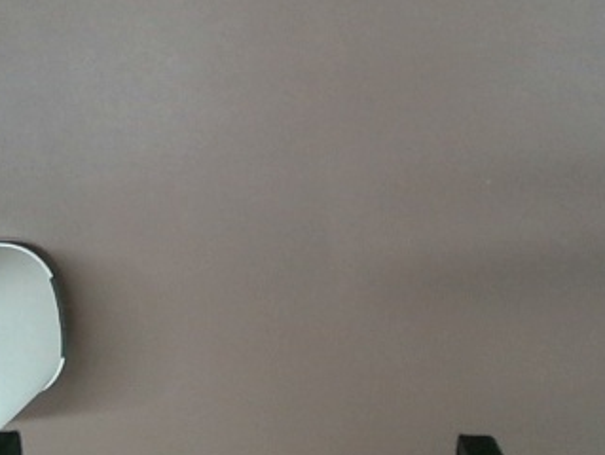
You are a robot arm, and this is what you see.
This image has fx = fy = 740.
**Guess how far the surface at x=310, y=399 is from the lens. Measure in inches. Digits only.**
25.3

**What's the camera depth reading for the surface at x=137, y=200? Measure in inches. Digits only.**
24.4

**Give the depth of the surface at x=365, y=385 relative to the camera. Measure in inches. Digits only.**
25.2

